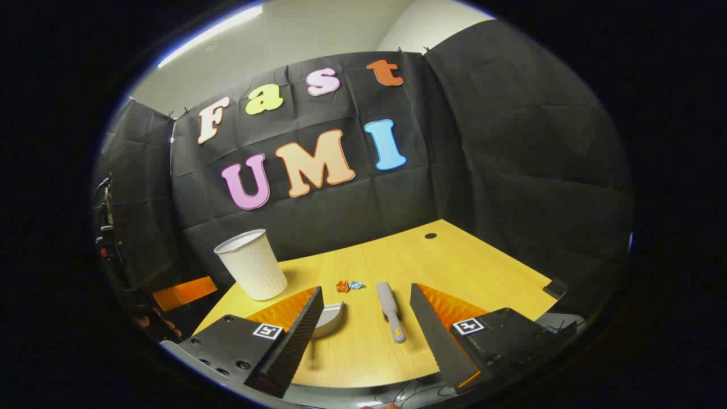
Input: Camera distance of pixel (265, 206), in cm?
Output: 87
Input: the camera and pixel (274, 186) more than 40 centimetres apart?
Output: Yes.
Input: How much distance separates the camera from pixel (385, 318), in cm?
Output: 37
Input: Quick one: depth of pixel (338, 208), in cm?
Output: 95
